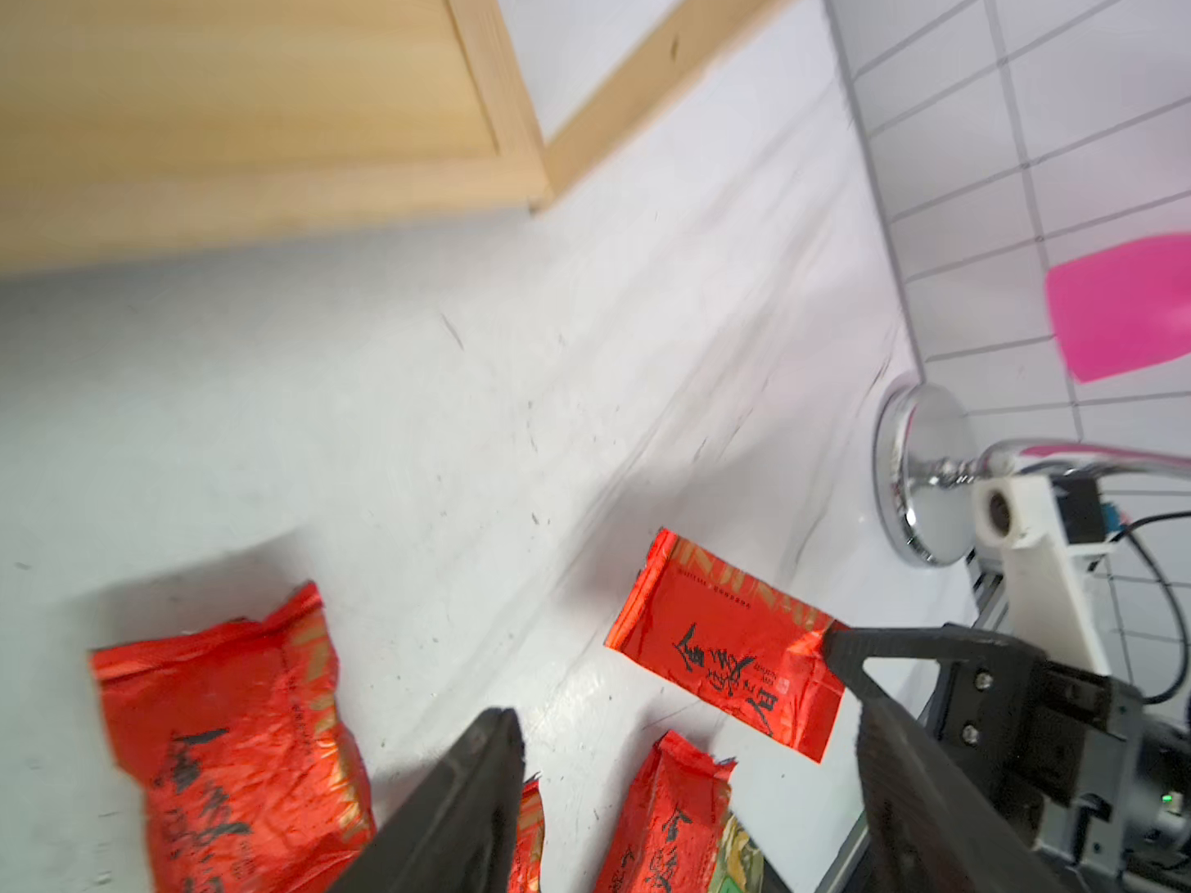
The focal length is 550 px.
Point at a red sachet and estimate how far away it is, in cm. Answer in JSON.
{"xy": [710, 628], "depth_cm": 23.0}
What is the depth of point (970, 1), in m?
0.440
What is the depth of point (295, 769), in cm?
16.6
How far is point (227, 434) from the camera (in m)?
0.184
